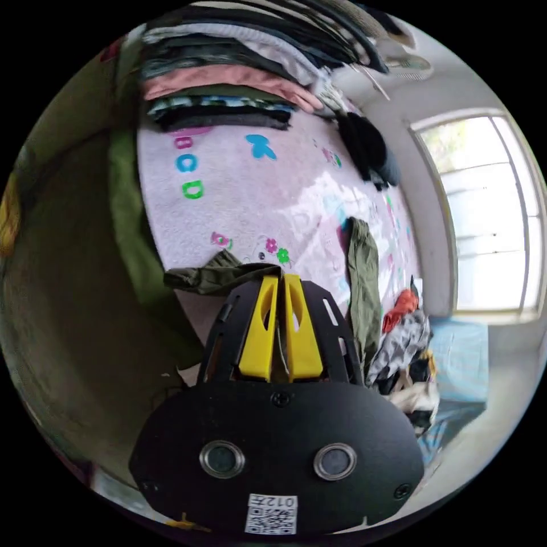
sensor-to-point (208, 165) distance	10.3 in
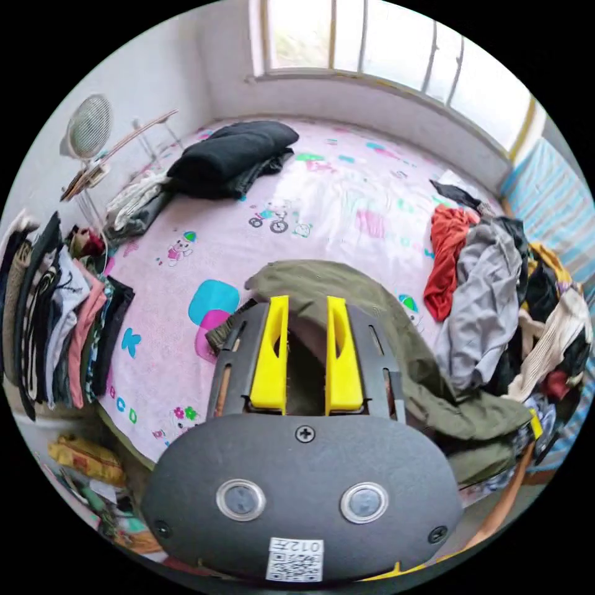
sensor-to-point (228, 234) distance	20.2 in
